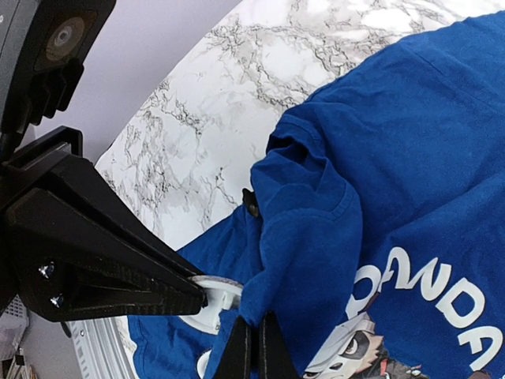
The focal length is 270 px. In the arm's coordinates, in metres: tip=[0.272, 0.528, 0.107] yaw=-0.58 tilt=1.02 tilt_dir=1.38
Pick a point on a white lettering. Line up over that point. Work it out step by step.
White lettering: at (460, 321)
Spot straight below the gripper: (321, 315)
Error right in the image ≈ 0.091 m
Error up in the image ≈ -0.018 m
Image right, in the arm's axes = (cos(yaw), sin(yaw)) = (cos(-0.58), sin(-0.58)) = (0.836, -0.548)
Image up, in the arm's axes = (-sin(yaw), cos(yaw)) = (0.548, 0.836)
Move = error right × image right + error up × image up = 0.091 × (0.836, -0.548) + (-0.018) × (0.548, 0.836) = (0.066, -0.065) m
Goal = tip + move = (0.272, 0.528) + (0.066, -0.065) = (0.338, 0.463) m
Length of the move = √(0.066² + (-0.065)²) = 0.093 m
Lined up before the move (within 0.02 m)? 0.093 ≥ 0.02, so no
